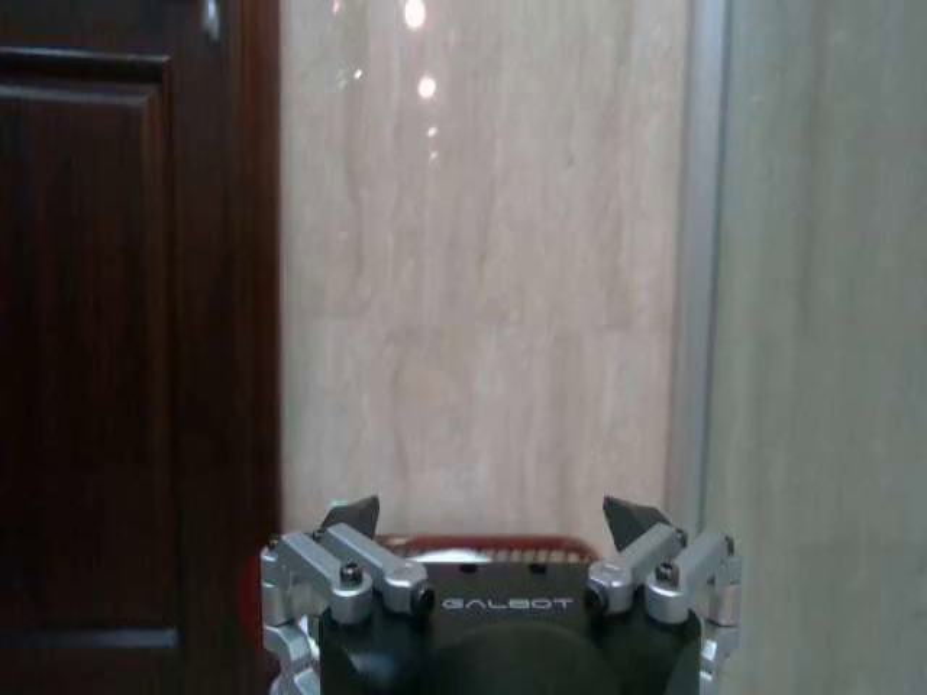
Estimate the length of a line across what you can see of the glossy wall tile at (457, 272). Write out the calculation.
Physical span ≈ 49.5 cm
Opposite edges: (283, 272), (674, 272)
Span in the image = 674 - 283 = 391 px
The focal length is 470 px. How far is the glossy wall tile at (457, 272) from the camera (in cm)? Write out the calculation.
Depth = focal length · physical span / span in the image = 470 · 49.5 / 391 = 59.5 cm
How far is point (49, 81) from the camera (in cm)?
64.9
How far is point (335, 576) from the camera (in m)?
0.132
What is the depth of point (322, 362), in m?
0.591
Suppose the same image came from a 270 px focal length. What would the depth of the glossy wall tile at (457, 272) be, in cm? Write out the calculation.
Depth = focal length · physical span / span in the image = 270 · 49.5 / 391 = 34.2 cm
